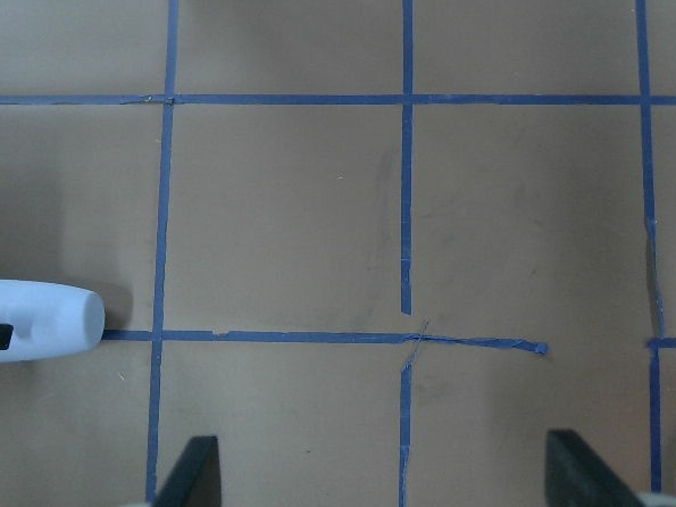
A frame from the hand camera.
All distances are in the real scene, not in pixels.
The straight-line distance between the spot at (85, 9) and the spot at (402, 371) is 492 mm.
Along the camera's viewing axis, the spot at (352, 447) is 507 mm out.
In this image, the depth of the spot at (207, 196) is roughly 529 mm.
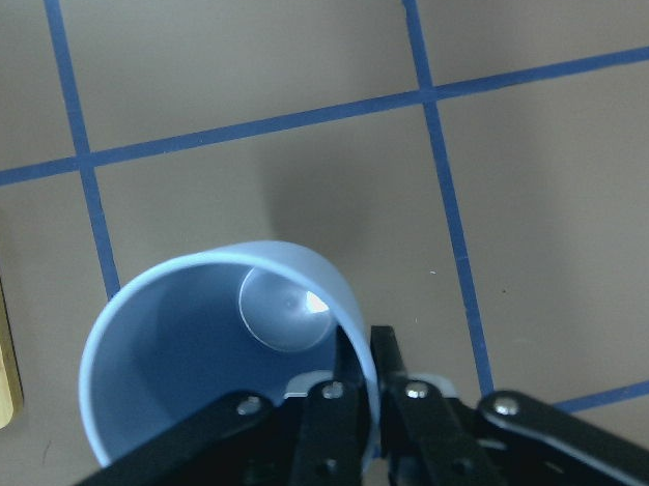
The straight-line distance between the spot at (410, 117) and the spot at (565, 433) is 269 mm.
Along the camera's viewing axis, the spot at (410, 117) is 335 mm out.
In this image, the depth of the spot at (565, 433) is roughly 97 mm.
